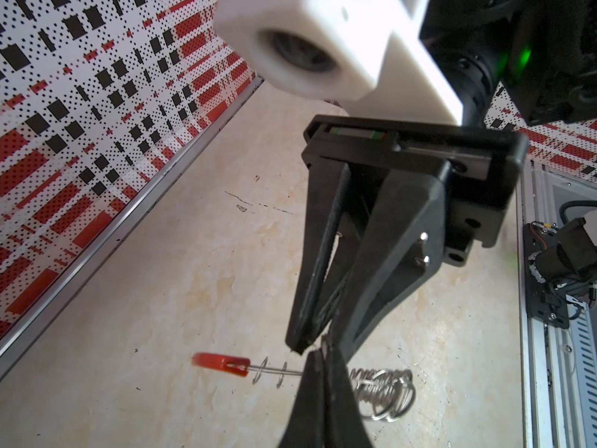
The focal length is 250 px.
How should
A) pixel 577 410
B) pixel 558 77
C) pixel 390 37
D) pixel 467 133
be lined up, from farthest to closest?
pixel 577 410 > pixel 558 77 > pixel 467 133 > pixel 390 37

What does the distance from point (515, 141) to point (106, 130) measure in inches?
22.03

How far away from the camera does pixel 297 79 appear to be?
0.071 meters

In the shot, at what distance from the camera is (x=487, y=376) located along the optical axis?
37.8 centimetres

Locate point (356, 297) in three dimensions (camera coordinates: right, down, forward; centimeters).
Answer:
(2.2, 2.6, 9.4)

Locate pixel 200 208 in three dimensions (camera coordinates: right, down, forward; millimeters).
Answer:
(-186, -29, 512)

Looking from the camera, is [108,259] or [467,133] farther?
[108,259]

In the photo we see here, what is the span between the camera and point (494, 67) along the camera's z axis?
0.126 m

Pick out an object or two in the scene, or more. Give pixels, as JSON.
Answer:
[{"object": "red segment", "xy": [221, 363]}, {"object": "bunched split rings", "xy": [384, 391]}]

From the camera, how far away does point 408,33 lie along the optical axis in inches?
2.40

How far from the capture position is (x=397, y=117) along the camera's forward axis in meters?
0.104

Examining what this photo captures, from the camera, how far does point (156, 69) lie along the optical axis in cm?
49.1

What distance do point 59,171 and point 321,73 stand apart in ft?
1.669

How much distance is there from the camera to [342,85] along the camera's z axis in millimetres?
63

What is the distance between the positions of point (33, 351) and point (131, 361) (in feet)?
0.437

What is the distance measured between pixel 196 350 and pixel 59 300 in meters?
0.235

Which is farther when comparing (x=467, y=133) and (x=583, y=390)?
(x=583, y=390)

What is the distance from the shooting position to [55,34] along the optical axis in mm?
348
